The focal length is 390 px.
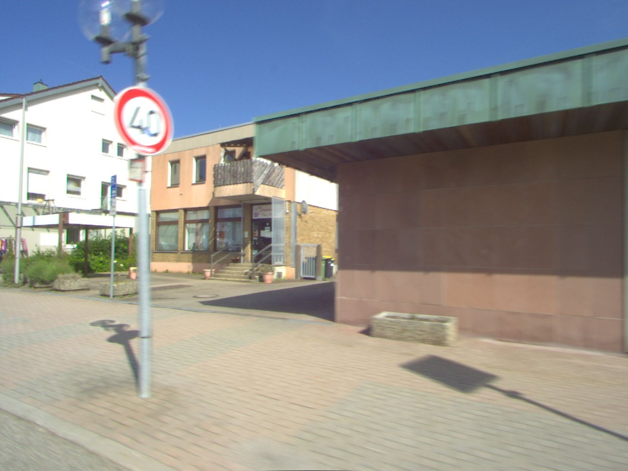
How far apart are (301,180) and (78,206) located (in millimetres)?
16368

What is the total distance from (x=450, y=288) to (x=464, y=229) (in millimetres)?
925

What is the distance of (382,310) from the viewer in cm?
672

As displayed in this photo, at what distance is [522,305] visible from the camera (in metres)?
5.66

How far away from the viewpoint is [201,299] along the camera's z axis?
36.5 feet

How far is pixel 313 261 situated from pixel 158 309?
983 centimetres

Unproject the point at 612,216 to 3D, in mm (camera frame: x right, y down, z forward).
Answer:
(3958, -234, 5184)

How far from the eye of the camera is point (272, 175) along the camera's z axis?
17671 millimetres

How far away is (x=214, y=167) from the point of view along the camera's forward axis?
68.8ft

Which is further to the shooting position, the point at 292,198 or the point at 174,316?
the point at 292,198

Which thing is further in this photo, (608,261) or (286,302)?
(286,302)

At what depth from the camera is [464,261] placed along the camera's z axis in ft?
20.0

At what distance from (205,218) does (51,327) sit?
47.9 feet

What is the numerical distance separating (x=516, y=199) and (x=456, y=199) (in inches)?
33.3

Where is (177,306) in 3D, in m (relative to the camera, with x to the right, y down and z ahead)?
(-3.41, 1.70, 9.54)

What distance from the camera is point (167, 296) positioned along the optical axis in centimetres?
1186

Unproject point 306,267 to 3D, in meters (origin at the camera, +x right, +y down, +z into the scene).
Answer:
(-0.36, 1.49, 18.85)

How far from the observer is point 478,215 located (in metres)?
6.02

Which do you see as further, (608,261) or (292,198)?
(292,198)

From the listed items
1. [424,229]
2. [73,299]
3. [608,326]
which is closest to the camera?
[608,326]

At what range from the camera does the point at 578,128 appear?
16.8ft

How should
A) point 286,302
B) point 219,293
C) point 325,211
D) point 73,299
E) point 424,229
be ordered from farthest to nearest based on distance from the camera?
point 325,211, point 219,293, point 73,299, point 286,302, point 424,229

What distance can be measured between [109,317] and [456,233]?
7087 millimetres
